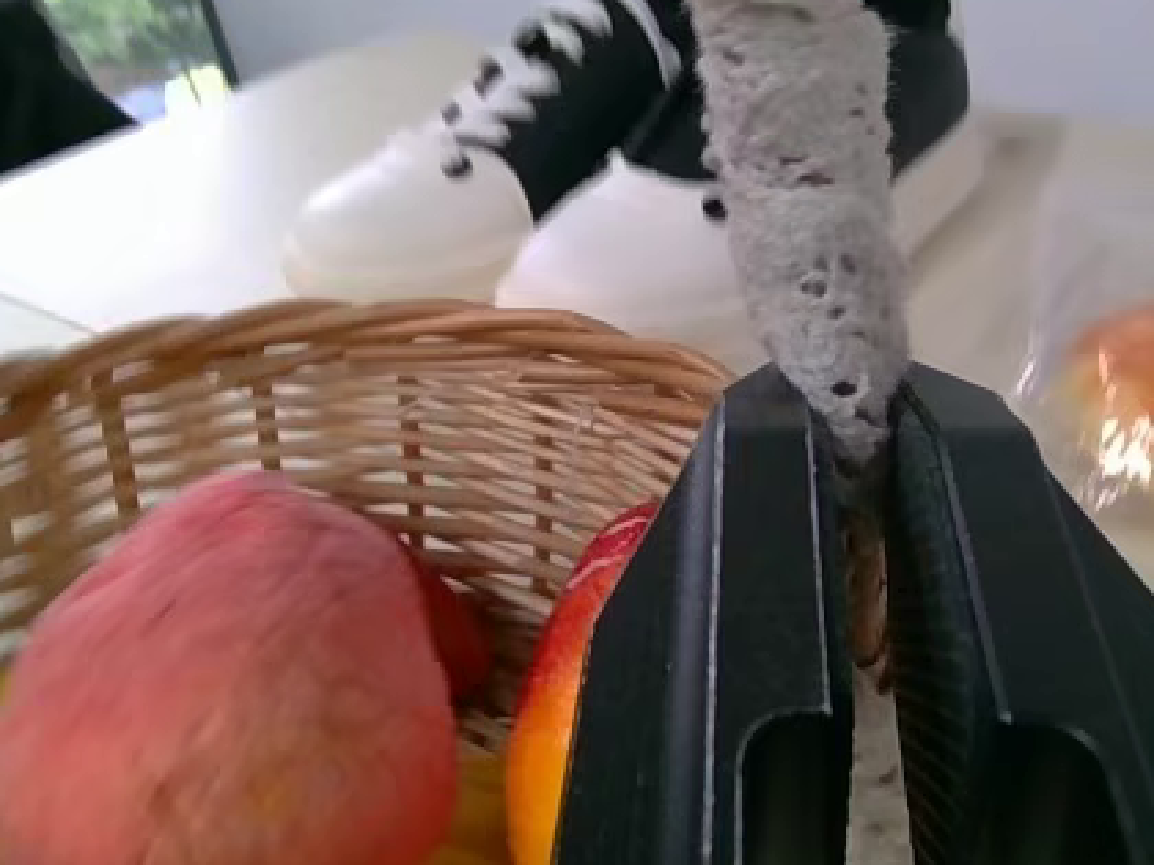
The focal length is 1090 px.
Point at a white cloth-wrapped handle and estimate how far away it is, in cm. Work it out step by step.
Position in the image: (776, 26)
Edge pixels: (706, 104), (885, 50)
Size in the image = √((885 - 706)² + (104 - 50)²) = 187 px
Real size ≈ 1.4 cm
Distance = focal length × real size / size in the image = 1090 × 1.4 / 187 = 8.2 cm
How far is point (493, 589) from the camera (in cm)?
25.9
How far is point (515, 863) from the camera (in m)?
0.18
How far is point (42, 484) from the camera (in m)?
0.22
